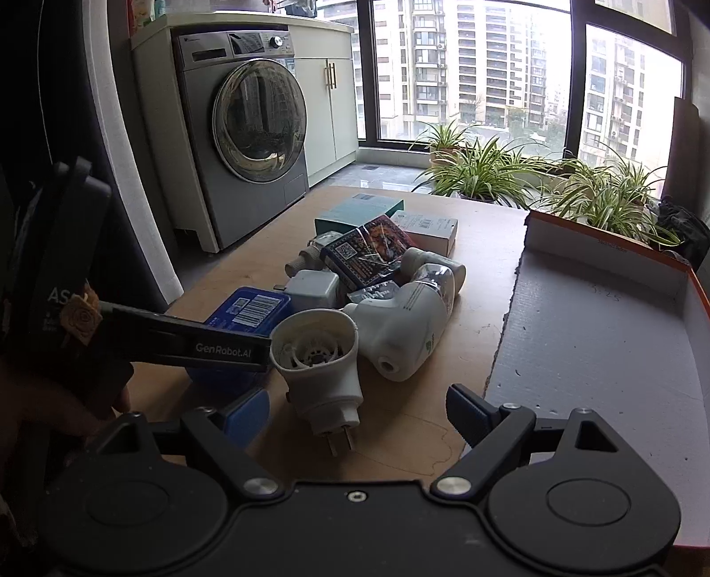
Q1. Give me the range from the camera to the surface at x=447, y=77. A rough figure will do.
A1. 1439 mm

Q2. Find the depth of the surface at x=346, y=507. A rough figure will do.
A2. 51 mm

Q3. In this picture, how far from the camera is the surface at x=582, y=365? A rough figure will do.
A3. 215 mm

Q4. How far into the scene is the surface at x=250, y=227, counting from the camera? A rough figure will do.
A4. 1192 mm

Q5. Distance of the surface at x=274, y=74 from the lens? A rough figure will do.
A5. 964 mm

Q6. Let me know the depth of the surface at x=275, y=46. A rough figure will do.
A6. 926 mm

Q7. What depth would a depth sensor at the camera report for the surface at x=561, y=74? A rough figure will do.
A7. 1139 mm

